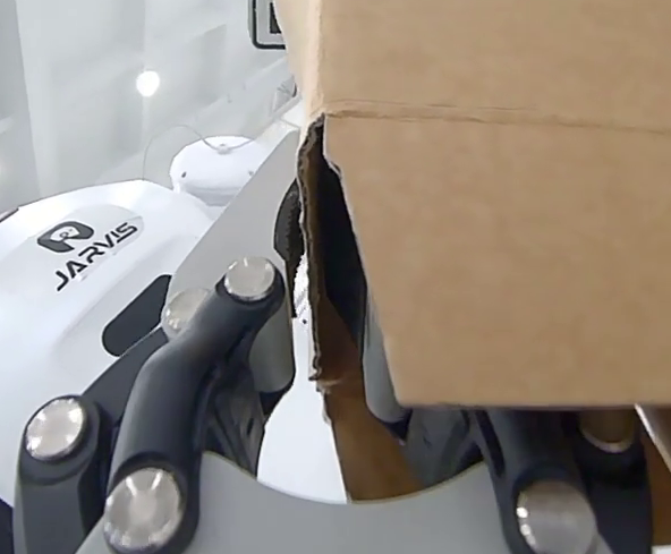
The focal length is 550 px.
How far off is the spot at pixel 222,15 from the spot at pixel 248,400?
a: 579.5 centimeters b: 929.6 centimeters
-> a
Between the spot at pixel 447,103 and the spot at pixel 19,171, which is nearer the lens?
a: the spot at pixel 447,103 b: the spot at pixel 19,171
-> a
I need the actual distance from the spot at pixel 19,171 to the spot at pixel 333,6, not the on-screen one.
a: 850.0 centimeters b: 470.4 centimeters c: 260.3 centimeters d: 144.0 centimeters
-> b
